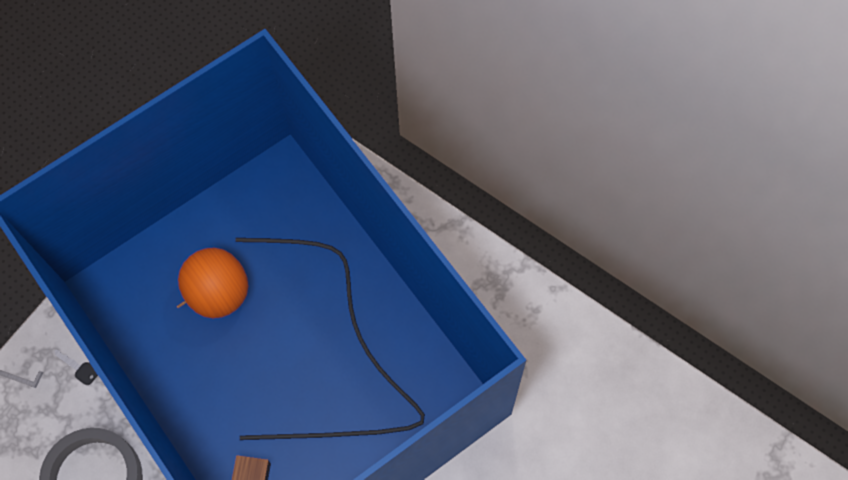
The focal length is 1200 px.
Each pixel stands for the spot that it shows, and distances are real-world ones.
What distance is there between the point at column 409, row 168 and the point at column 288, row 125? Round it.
roughly 0.7 meters
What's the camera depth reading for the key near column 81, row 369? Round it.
roughly 1.2 meters
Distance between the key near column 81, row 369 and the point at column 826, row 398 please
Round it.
roughly 1.1 meters
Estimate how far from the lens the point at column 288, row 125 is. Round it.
roughly 1.3 meters
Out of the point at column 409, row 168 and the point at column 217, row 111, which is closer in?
the point at column 217, row 111
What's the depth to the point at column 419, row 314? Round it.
roughly 1.3 meters
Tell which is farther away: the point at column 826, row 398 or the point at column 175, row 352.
the point at column 826, row 398
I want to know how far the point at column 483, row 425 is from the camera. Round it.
roughly 1.2 meters
